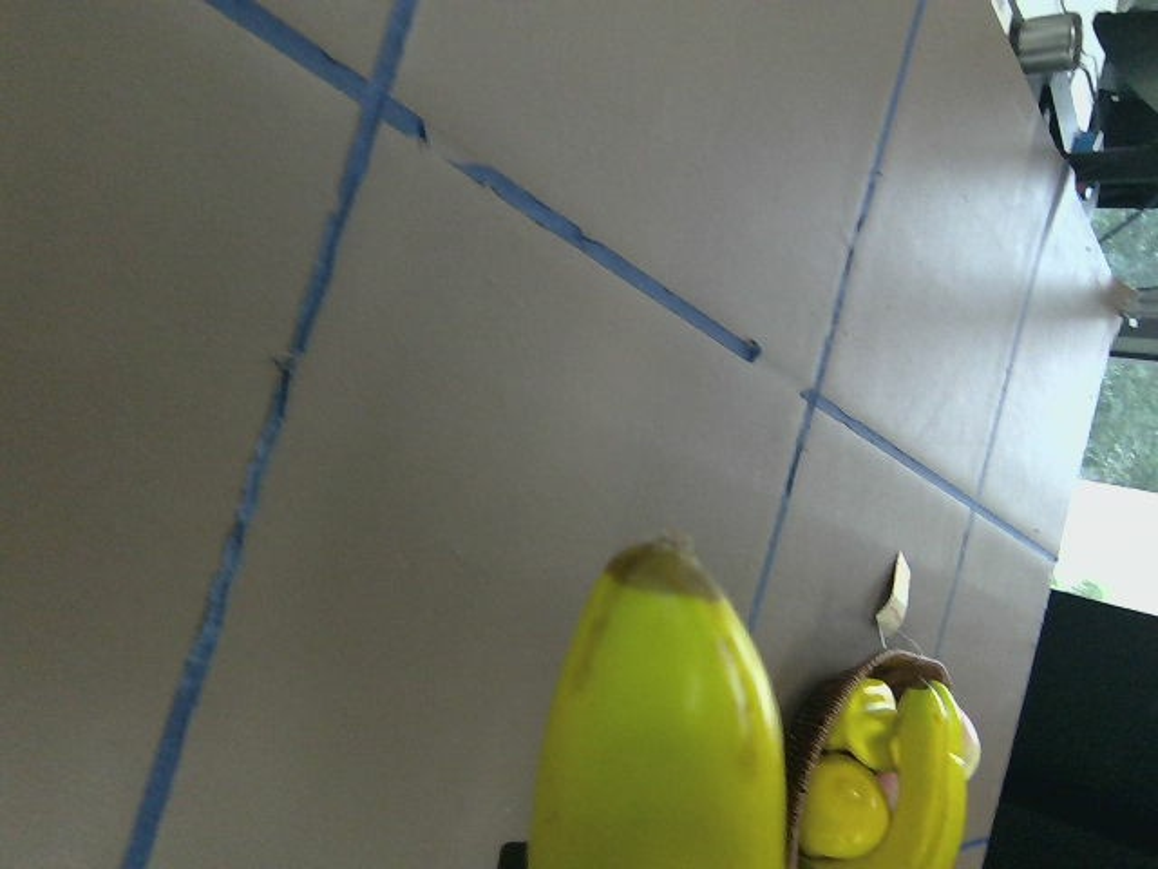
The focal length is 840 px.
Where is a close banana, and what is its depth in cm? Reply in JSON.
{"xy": [661, 768], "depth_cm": 17.3}
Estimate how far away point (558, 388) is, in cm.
43.1
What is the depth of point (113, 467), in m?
0.284
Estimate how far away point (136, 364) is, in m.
0.285
